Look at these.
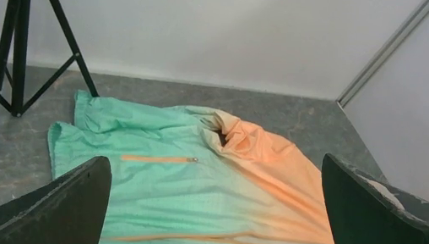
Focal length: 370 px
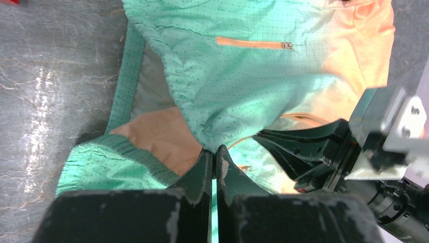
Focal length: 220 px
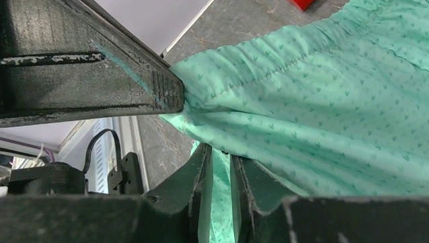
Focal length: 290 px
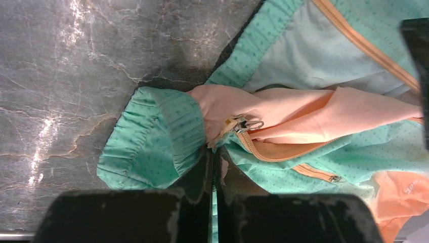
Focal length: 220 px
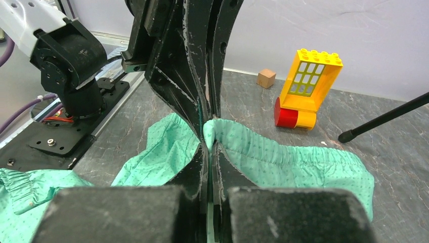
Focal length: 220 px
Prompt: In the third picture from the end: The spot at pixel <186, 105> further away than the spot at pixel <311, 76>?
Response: no

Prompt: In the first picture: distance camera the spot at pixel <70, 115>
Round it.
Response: 70 cm

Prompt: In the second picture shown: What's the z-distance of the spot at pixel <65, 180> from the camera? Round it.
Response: 23 cm

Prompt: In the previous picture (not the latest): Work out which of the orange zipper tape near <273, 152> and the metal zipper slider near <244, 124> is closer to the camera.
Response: the metal zipper slider

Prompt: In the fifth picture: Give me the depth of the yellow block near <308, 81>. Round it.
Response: 36 cm

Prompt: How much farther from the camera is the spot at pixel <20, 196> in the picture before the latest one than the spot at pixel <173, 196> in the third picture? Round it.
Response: 8 cm

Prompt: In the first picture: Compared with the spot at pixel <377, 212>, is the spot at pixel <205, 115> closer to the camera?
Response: no

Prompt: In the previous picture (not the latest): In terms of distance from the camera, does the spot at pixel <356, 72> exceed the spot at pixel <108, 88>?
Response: yes

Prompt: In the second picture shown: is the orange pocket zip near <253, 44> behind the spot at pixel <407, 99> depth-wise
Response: yes

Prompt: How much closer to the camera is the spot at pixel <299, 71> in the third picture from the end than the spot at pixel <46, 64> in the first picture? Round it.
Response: 62 cm

